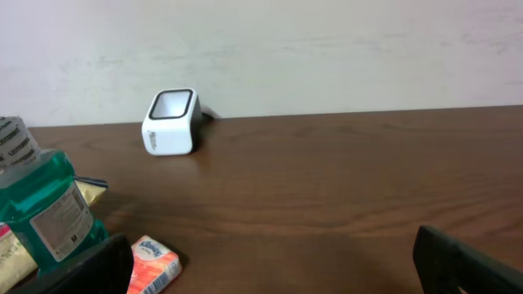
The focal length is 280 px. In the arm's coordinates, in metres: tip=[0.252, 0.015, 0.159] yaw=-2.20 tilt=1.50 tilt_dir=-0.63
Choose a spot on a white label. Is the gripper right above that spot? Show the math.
White label: at (61, 224)
Spot straight below the gripper: below the image
Offset right in the image ≈ -0.205 m
Offset up in the image ≈ 0.132 m
Image right, in the arm's axes = (cos(yaw), sin(yaw)) = (cos(-2.20), sin(-2.20)) = (-0.589, -0.808)
Image up, in the arm's axes = (-sin(yaw), cos(yaw)) = (0.808, -0.589)
Move = offset right × image right + offset up × image up = -0.205 × (-0.589, -0.808) + 0.132 × (0.808, -0.589) = (0.227, 0.088) m
Goal = tip + move = (0.252, 0.015) + (0.227, 0.088) = (0.479, 0.103) m
Length of the move = √(0.227² + 0.088²) = 0.243 m
Lined up (within 0.02 m)? 0.243 ≥ 0.02, so no
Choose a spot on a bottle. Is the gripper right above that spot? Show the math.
Bottle: at (40, 206)
Spot straight below the gripper: below the image
Offset right in the image ≈ -0.207 m
Offset up in the image ≈ 0.124 m
Image right, in the arm's axes = (cos(yaw), sin(yaw)) = (cos(-2.20), sin(-2.20)) = (-0.589, -0.808)
Image up, in the arm's axes = (-sin(yaw), cos(yaw)) = (0.808, -0.589)
Move = offset right × image right + offset up × image up = -0.207 × (-0.589, -0.808) + 0.124 × (0.808, -0.589) = (0.222, 0.094) m
Goal = tip + move = (0.252, 0.015) + (0.222, 0.094) = (0.474, 0.109) m
Length of the move = √(0.222² + 0.094²) = 0.241 m
Lined up (within 0.02 m)? 0.241 ≥ 0.02, so no
